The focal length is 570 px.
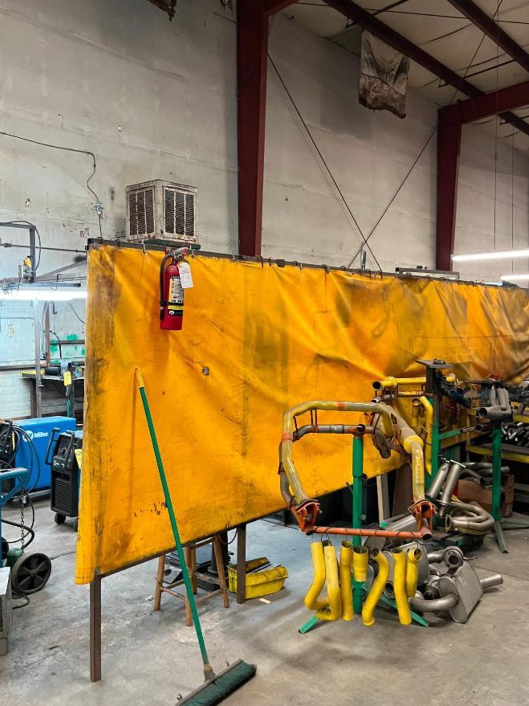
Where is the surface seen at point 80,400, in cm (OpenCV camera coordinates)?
(-218, 56, 673)

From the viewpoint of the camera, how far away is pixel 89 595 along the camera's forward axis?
313 centimetres

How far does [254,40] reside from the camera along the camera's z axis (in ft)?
24.3

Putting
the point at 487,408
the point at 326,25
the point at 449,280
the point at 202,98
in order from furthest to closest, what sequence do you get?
the point at 326,25, the point at 202,98, the point at 449,280, the point at 487,408

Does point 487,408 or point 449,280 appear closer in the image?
point 487,408

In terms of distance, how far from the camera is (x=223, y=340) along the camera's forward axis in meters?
3.34

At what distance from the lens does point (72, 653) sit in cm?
302

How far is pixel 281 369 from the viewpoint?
3.74 metres

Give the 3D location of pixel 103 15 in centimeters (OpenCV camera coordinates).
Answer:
(-178, -373, 623)

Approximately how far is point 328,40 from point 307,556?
26.5 feet

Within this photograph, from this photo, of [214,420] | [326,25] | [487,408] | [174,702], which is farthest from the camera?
[326,25]

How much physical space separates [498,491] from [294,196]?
5350mm

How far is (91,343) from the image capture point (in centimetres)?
268

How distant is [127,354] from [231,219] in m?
5.22

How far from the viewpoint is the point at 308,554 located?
171 inches

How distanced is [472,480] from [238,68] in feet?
19.6

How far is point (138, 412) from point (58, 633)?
1426 millimetres

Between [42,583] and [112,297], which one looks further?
[42,583]

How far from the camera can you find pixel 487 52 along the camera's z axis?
9.77 metres

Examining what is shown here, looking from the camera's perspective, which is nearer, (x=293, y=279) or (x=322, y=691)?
(x=322, y=691)

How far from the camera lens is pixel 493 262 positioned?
14018 mm

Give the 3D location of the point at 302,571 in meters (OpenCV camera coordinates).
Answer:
(0.26, 1.55, 4.04)

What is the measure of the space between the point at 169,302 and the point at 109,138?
4296 mm
